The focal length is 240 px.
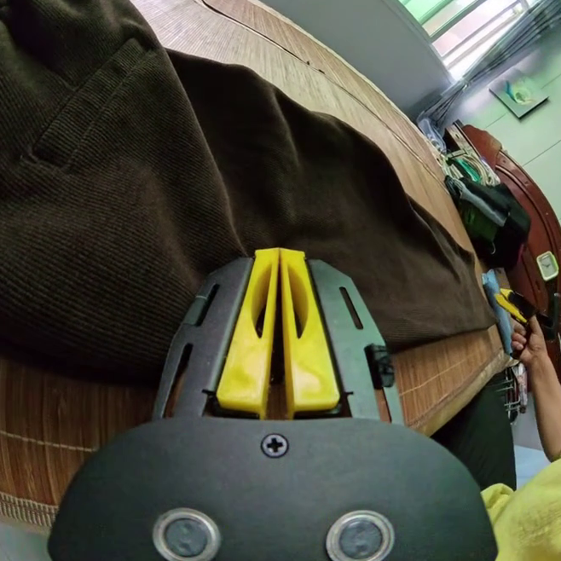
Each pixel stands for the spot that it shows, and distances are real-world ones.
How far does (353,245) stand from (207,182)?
178 millimetres

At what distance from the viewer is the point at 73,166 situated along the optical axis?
8.5 centimetres

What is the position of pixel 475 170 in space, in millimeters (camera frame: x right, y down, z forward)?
(1440, -764, 1296)

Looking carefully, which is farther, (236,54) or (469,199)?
(469,199)

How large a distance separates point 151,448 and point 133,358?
59 mm

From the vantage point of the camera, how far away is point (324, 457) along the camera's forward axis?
48mm

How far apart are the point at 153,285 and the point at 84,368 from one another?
5.3cm

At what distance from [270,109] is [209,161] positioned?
98 mm

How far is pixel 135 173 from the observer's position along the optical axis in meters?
0.113

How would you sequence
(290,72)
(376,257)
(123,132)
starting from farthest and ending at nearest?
(290,72)
(376,257)
(123,132)

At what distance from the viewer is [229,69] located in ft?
0.558

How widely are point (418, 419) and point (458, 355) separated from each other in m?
0.216

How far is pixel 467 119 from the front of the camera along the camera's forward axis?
197.2cm

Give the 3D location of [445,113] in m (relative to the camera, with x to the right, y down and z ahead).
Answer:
(1.974, -1.906, 1.993)

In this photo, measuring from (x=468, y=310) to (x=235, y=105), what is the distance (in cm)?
60.4

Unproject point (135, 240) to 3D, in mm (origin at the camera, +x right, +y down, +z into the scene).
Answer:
(-69, -18, 100)

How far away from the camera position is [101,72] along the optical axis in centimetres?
8.7

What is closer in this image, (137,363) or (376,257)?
(137,363)

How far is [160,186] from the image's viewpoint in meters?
0.126

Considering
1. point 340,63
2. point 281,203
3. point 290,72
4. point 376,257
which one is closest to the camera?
point 281,203

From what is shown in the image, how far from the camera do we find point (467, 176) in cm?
133.7

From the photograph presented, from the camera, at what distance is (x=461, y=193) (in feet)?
3.345

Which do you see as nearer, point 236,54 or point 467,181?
point 236,54
